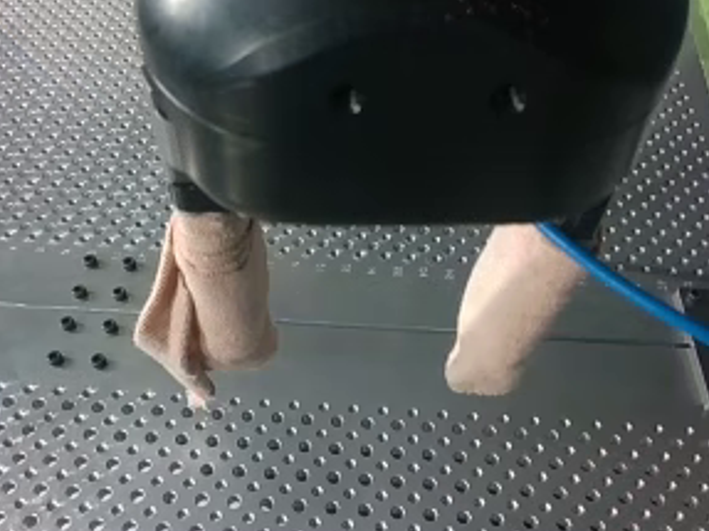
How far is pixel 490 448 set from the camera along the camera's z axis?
484 millimetres

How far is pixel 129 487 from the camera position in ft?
1.494

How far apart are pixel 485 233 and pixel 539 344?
0.363 feet

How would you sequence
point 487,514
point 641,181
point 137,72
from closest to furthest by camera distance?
point 487,514 < point 641,181 < point 137,72

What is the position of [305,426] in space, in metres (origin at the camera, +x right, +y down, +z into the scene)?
(-0.032, 0.106, 0.488)

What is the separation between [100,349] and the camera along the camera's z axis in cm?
52.2

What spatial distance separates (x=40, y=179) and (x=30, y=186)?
0.036 ft

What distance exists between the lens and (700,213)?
63.3 centimetres

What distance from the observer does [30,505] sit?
1.462 feet

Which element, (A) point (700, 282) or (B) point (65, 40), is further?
(B) point (65, 40)

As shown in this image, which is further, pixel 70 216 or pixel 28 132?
pixel 28 132

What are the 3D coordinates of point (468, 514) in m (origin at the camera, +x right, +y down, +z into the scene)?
(0.069, 0.152, 0.454)

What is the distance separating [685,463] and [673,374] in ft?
0.224

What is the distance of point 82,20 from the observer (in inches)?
31.23

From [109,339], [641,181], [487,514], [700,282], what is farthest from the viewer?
[641,181]

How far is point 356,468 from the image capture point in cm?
47.1

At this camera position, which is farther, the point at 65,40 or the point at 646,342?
the point at 65,40

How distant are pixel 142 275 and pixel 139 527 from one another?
0.200 metres

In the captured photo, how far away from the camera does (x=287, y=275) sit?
574mm

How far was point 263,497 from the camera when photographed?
1.491 feet

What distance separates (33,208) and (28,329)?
0.126 meters

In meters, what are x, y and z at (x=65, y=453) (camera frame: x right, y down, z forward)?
(-0.184, 0.120, 0.469)

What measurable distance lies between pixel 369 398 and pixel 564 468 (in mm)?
132
